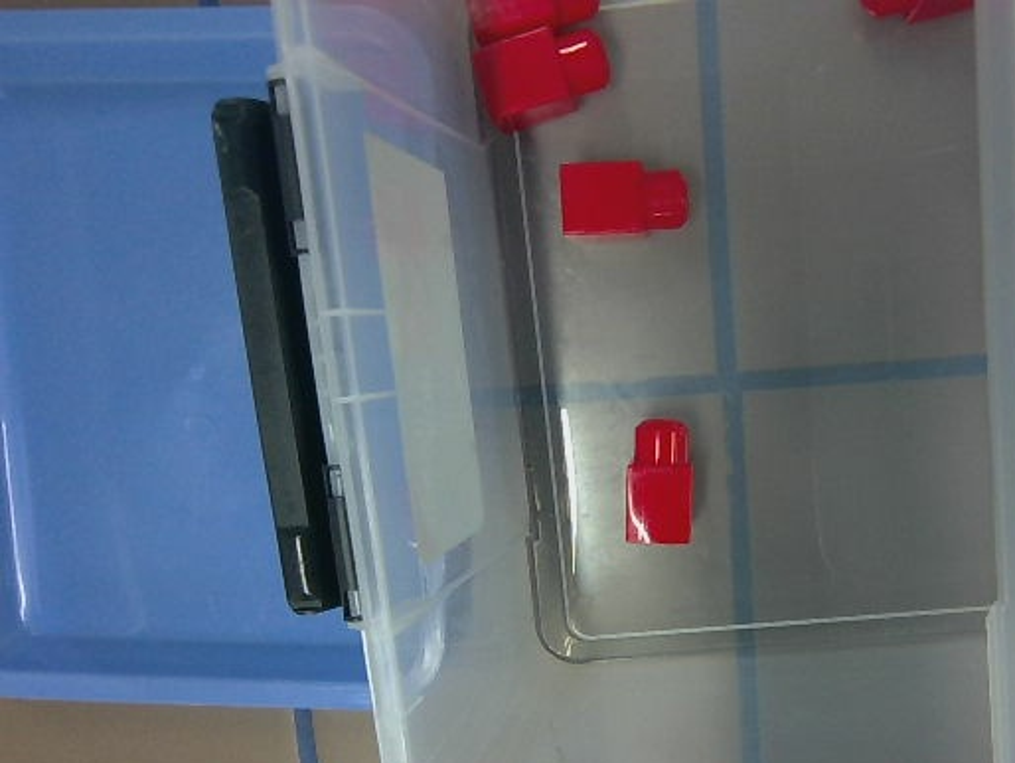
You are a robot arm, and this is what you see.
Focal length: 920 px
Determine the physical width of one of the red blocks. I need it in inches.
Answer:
1.3
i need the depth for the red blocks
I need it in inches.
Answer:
17.0
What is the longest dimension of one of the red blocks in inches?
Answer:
2.4
